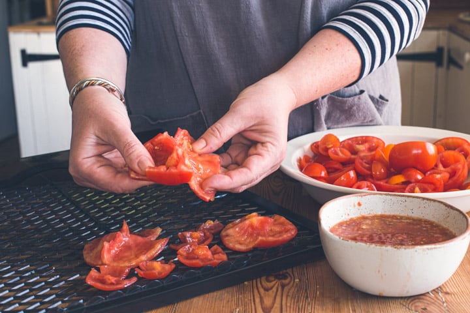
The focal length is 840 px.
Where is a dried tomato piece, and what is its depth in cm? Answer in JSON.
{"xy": [122, 249], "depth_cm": 95.1}
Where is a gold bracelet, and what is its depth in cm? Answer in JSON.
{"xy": [95, 83], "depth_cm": 110.0}
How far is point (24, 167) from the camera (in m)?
1.17
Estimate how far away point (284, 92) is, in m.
1.07
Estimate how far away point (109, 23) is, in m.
1.21
